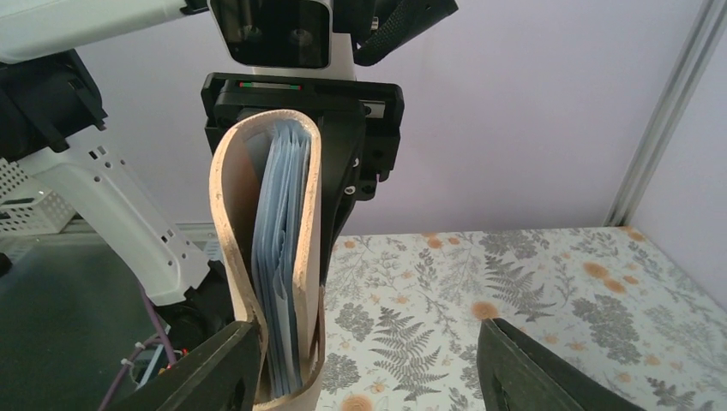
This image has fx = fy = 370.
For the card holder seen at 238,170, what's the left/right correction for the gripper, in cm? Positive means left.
4.1
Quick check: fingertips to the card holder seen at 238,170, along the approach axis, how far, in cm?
3.2
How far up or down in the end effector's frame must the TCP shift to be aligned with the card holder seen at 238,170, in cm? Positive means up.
3.4
